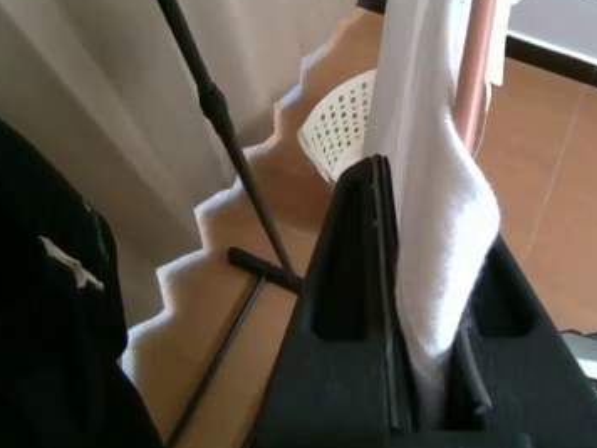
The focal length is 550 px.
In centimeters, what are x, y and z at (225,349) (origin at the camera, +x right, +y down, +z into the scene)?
(-17.6, 30.7, 138.0)

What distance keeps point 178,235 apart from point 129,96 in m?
0.483

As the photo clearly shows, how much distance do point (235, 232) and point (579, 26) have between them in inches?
43.71

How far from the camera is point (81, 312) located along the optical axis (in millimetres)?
538

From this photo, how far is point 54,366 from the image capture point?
1.554ft

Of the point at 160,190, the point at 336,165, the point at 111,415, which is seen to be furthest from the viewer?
the point at 336,165

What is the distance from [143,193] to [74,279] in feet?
1.811

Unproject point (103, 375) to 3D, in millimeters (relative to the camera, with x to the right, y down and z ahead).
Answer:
(-177, 137, 525)

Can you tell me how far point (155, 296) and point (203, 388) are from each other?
0.252 m

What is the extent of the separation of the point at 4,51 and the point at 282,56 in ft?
2.885

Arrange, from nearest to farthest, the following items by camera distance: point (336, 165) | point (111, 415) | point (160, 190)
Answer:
1. point (111, 415)
2. point (160, 190)
3. point (336, 165)

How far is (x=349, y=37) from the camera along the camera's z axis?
174.6 cm

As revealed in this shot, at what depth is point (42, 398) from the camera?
1.473ft

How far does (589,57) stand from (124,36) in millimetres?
1289

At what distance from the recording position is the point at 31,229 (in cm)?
48.3

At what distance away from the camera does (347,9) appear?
1.727 m

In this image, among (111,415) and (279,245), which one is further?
(279,245)

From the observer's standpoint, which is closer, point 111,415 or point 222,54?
point 111,415

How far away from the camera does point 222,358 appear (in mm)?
1374

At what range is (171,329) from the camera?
1.430m

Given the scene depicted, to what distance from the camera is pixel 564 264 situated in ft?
4.440

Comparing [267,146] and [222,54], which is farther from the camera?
[267,146]

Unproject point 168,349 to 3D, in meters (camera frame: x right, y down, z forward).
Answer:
(-0.319, 0.310, 1.411)
